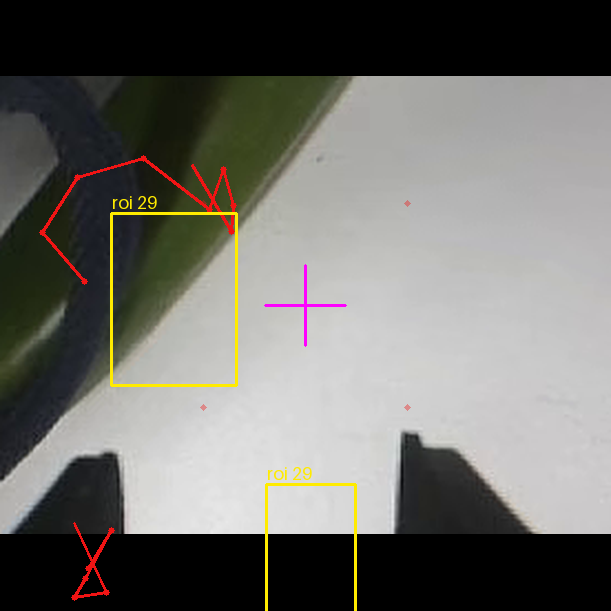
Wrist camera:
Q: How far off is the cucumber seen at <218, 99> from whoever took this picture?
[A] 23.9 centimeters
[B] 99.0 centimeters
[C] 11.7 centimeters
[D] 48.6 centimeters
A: [A]
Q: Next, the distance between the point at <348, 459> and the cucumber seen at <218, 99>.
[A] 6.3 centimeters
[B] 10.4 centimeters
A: [B]
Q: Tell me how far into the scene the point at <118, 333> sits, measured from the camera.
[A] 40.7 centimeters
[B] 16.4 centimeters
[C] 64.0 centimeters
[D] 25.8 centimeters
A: [D]
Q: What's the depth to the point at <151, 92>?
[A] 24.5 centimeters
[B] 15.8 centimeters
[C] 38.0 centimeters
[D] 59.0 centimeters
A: [A]
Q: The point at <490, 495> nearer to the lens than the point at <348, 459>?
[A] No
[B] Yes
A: [B]
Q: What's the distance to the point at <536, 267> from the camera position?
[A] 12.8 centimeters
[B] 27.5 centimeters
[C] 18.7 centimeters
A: [B]
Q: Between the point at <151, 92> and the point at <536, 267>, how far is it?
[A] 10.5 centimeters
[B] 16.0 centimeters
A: [A]
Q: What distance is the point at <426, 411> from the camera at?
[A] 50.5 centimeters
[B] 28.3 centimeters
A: [B]
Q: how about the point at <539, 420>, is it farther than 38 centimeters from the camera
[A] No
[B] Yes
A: [A]
